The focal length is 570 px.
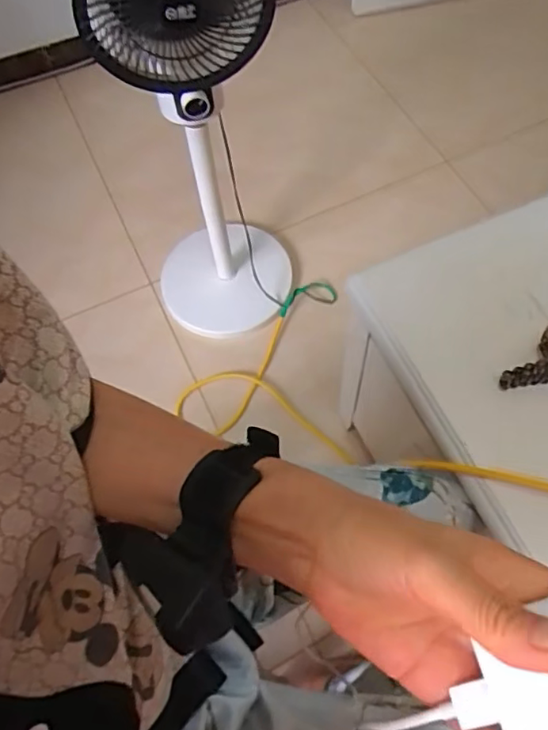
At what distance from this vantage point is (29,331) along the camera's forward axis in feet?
1.050

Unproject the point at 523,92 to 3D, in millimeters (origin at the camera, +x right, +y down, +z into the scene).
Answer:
(605, -662, 1327)

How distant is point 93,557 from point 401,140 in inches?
49.68

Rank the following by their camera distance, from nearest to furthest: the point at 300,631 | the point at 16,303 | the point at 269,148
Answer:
the point at 16,303 → the point at 300,631 → the point at 269,148

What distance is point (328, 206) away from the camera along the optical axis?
4.349 feet

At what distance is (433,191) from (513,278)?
747mm

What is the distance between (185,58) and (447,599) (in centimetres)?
67.0

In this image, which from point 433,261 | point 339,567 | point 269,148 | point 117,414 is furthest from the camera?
point 269,148

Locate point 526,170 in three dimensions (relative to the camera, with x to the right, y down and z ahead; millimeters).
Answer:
(602, -466, 1316)

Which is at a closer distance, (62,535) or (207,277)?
(62,535)

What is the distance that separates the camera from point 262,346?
1.197 m

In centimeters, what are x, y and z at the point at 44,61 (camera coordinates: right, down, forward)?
(-59.0, -78.6, 146.1)

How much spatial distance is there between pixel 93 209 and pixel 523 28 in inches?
45.38

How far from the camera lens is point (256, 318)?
45.96 inches

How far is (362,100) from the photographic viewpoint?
1386 millimetres

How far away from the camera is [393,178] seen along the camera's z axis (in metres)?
1.345

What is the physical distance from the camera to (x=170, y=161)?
141.3 cm

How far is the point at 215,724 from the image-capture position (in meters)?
0.460

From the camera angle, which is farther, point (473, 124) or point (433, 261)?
point (473, 124)

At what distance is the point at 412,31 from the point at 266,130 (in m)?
0.476

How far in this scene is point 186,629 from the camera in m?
0.273

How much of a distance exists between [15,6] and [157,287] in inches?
30.07

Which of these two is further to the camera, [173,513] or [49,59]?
[49,59]
